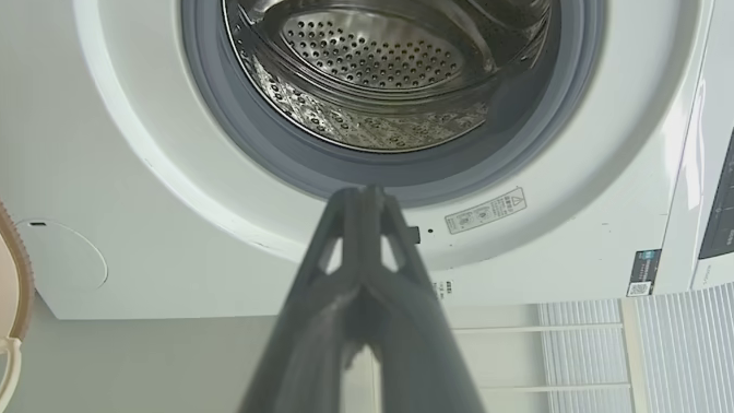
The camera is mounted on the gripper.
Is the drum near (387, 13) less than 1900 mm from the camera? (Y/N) Y
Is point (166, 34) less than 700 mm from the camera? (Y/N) Y
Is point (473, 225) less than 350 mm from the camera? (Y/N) N
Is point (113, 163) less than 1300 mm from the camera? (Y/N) Y
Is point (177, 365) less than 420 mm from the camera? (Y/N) N
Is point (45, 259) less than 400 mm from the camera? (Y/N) N
